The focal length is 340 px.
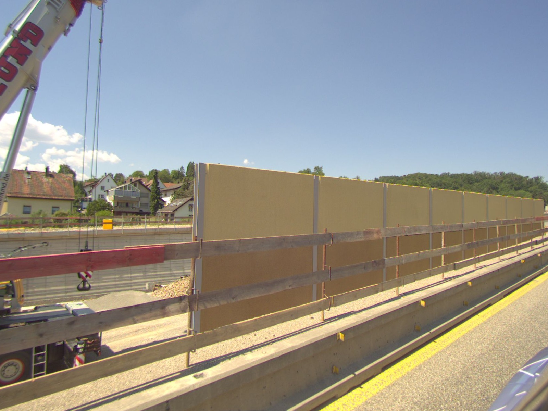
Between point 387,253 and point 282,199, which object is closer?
point 282,199

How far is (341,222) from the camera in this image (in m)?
13.9

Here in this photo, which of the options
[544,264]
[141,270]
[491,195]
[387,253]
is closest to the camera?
[544,264]

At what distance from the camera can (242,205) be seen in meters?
10.5

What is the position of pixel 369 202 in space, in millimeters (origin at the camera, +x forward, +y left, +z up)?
(15321, -4220, 107)

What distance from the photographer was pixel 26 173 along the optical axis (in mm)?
53551

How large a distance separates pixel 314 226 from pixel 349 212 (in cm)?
226

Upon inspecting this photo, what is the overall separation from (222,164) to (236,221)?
1.73m

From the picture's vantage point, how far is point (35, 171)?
179 ft

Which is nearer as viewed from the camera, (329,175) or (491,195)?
(329,175)

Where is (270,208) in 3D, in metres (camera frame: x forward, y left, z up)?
(11.27, 0.14, -0.10)

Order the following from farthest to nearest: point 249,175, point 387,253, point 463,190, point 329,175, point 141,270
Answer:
point 141,270 > point 463,190 > point 387,253 > point 329,175 > point 249,175

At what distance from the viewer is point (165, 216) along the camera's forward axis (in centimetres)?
3100

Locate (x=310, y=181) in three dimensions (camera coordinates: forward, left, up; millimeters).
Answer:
(12673, -1360, 876)

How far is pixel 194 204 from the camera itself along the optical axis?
951 centimetres

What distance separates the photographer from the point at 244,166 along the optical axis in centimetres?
1055

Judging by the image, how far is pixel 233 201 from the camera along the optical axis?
1028 centimetres

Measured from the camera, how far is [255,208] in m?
10.9

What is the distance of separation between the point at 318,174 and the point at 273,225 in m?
2.95

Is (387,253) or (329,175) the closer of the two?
(329,175)

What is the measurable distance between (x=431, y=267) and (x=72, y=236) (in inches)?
1003

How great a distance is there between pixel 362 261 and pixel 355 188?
3.02 meters

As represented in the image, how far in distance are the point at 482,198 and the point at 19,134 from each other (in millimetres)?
27744
